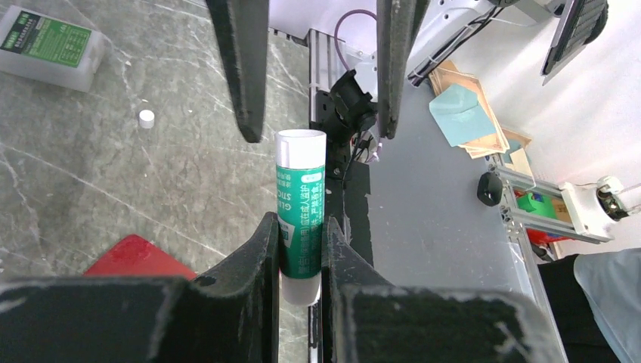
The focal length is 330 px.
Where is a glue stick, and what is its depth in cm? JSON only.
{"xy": [299, 143], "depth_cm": 11.7}
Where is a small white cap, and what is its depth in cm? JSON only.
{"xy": [145, 116], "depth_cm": 47.3}
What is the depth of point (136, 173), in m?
0.45
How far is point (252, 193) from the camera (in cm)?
51.8
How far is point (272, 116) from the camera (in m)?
0.61
